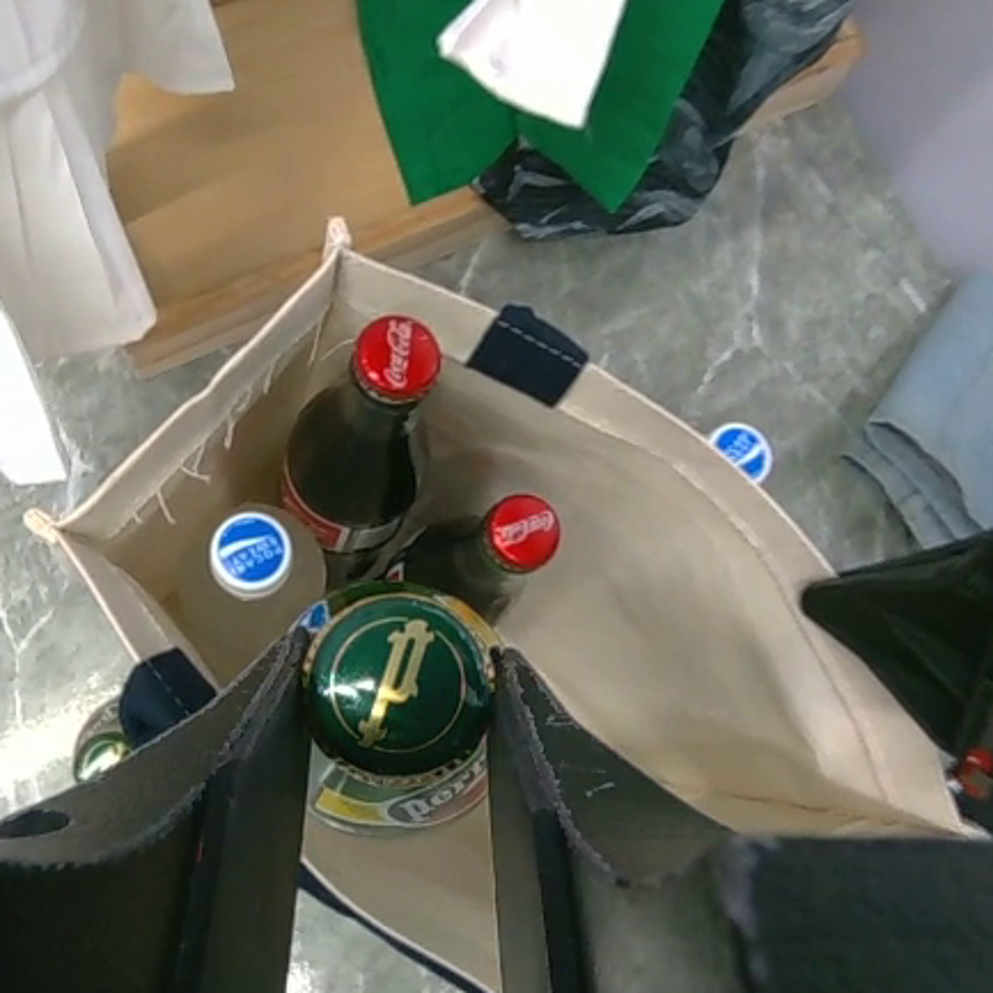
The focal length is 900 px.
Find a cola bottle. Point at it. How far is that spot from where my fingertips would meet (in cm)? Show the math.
Where the fingertips would meet: at (406, 663), depth ≈ 14.9 cm
Cola bottle: at (349, 471), depth ≈ 34.7 cm
Forward = object depth − fingertip depth = 34.7 − 14.9 = 19.8 cm
Right of the fingertips ≈ -3.0 cm
Down from the fingertips ≈ -5.0 cm
Distance = √(forward² + right² + down²) = √(19.8² + (-3.0)² + (-5.0)²) = 20.6 cm
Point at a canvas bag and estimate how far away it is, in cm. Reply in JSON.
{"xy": [661, 624], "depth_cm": 43.4}
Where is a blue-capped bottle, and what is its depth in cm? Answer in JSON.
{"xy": [248, 579], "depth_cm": 33.2}
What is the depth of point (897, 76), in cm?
68.6
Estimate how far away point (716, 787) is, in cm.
50.3
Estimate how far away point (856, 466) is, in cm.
63.7
